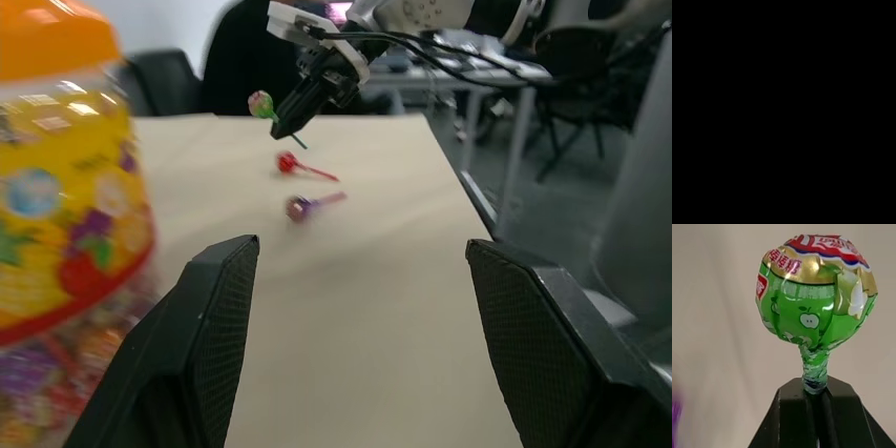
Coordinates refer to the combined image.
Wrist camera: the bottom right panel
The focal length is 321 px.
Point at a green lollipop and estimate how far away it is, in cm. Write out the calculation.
Location: (817, 301)
Edges: (774, 334), (871, 270)
Apparent size = √((871 − 774)² + (334 − 270)²) = 116 px
Actual size ≈ 2.8 cm
Depth = focal length × actual size ÷ apparent size = 321 × 2.8 ÷ 116 = 7.7 cm
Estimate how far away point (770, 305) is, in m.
0.076
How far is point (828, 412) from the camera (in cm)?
7.6
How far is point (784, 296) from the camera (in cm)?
7.3
